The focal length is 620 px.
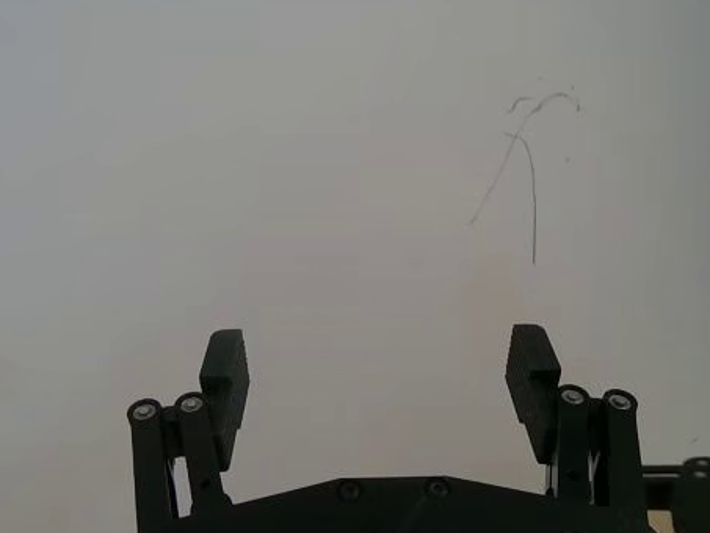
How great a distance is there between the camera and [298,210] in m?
0.37

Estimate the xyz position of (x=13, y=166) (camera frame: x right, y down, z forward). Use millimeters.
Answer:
(-155, -45, 281)

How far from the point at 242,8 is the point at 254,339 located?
0.616 feet

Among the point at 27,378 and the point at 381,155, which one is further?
the point at 381,155

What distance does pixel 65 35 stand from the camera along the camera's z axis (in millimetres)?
291

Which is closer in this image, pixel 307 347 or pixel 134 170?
pixel 134 170

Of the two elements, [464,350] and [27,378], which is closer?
[27,378]

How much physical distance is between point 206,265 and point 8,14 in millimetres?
148

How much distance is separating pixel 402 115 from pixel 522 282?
7.04 inches

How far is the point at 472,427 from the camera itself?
0.48m

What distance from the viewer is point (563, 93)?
0.53 meters

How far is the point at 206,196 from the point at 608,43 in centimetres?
43.2

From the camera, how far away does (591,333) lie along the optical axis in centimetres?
57.3

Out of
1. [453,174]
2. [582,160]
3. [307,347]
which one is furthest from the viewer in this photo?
[582,160]

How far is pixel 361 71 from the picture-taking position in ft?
1.31

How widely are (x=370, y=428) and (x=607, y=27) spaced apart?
0.43 metres

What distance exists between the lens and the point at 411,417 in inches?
17.47

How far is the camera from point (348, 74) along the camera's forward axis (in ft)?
1.29

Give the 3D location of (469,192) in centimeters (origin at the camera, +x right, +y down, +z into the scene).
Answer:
(8.6, -5.6, 46.3)

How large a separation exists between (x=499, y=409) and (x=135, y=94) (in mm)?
356

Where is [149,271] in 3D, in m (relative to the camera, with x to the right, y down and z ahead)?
(-0.106, 0.003, 0.321)

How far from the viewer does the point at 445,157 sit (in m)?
0.45

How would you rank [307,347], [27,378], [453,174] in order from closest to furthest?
[27,378] < [307,347] < [453,174]
